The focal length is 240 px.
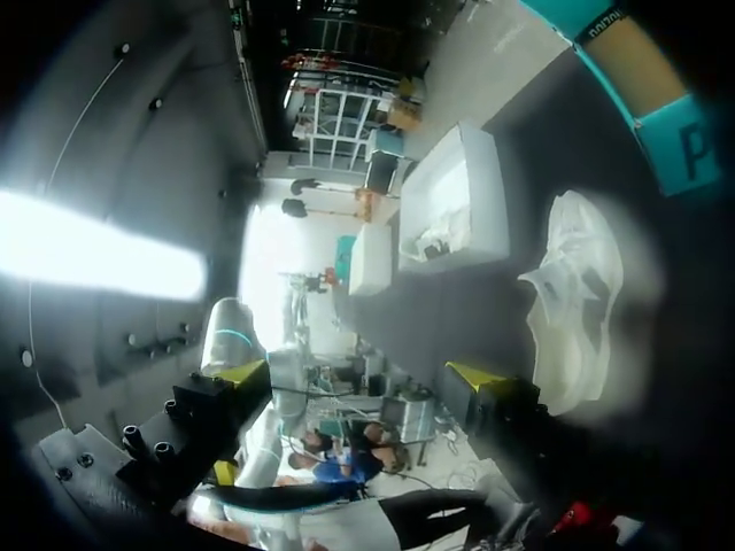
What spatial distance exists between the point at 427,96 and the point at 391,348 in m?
3.108

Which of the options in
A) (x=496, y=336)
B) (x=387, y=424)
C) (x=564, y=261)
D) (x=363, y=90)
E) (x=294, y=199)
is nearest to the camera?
(x=564, y=261)

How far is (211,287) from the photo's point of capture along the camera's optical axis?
420.9 centimetres

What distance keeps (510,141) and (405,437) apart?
215.8 cm

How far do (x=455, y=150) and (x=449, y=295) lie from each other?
0.379m

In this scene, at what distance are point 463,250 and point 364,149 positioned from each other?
4.637 meters

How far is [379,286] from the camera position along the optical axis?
1177mm

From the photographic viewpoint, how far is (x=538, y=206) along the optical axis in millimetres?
323

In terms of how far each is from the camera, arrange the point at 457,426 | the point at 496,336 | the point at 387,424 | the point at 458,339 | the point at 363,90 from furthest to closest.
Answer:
the point at 363,90
the point at 387,424
the point at 457,426
the point at 458,339
the point at 496,336

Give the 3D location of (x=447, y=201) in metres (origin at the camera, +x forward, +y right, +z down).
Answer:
(0.632, 0.247, -0.214)

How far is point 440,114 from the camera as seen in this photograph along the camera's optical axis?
2166 mm

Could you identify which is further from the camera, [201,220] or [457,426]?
[201,220]

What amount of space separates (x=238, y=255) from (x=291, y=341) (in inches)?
140.47

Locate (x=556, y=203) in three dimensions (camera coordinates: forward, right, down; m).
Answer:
(0.238, 0.267, -0.100)

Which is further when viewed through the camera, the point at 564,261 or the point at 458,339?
the point at 458,339

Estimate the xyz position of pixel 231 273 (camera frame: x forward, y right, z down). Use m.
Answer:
(4.339, -2.549, -0.063)

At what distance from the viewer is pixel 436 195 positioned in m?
0.695

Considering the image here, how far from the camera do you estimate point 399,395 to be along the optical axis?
6.357ft

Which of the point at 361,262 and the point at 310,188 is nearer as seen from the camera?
the point at 361,262

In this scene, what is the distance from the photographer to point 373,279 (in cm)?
112.6

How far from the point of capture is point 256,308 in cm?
435.2

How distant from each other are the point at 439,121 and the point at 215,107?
3.077 metres

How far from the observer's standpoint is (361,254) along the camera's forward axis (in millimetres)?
1180
